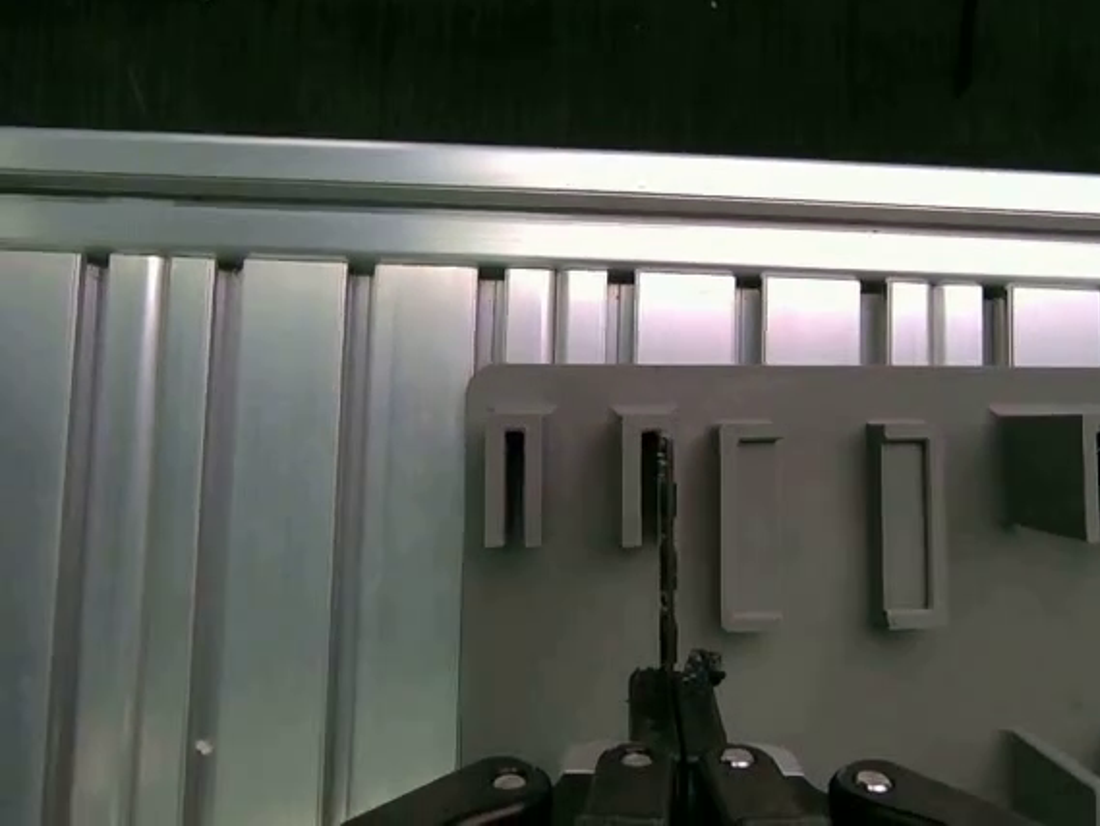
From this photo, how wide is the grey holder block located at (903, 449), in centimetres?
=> The grey holder block located at (903, 449): about 2.0 cm.
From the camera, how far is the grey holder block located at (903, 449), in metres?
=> The grey holder block located at (903, 449) sits about 0.220 m away.
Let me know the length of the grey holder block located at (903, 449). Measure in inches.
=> I'd guess 2.3 in.
